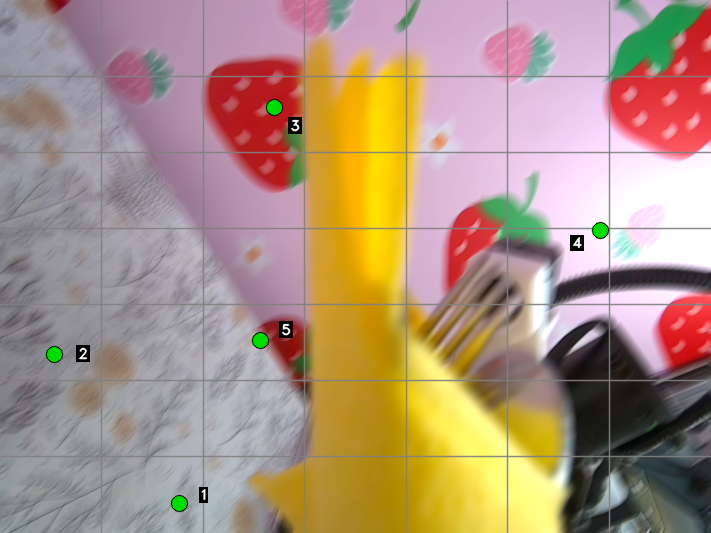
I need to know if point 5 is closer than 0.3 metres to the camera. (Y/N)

N

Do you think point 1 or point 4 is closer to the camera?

point 1

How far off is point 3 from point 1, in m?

0.477 metres

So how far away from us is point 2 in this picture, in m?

0.341 metres

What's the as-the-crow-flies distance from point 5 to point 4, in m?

0.550 metres

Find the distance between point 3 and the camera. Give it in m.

0.599 metres

